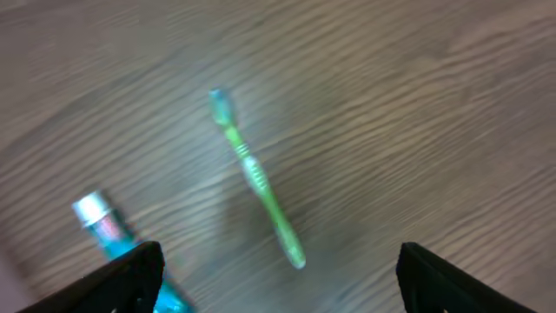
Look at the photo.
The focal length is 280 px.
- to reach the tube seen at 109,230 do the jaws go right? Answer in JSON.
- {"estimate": false}
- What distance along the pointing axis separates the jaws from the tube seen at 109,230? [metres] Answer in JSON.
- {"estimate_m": 0.117}
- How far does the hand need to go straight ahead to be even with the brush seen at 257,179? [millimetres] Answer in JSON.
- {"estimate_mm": 155}
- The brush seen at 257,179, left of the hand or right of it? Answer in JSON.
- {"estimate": "left"}
